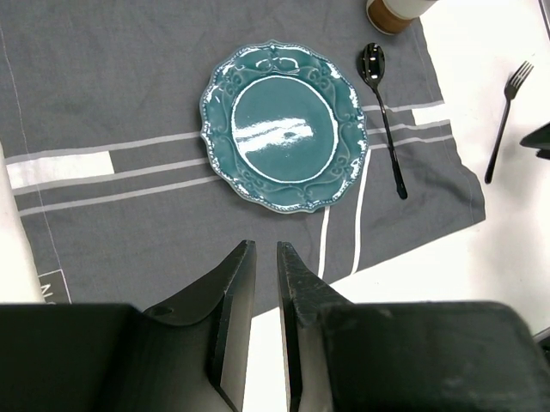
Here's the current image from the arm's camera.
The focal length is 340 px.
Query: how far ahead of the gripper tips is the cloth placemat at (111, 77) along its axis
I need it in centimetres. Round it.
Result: 24 centimetres
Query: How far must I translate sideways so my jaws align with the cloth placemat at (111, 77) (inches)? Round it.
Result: left: 6 inches
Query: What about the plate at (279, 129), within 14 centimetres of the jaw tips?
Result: no
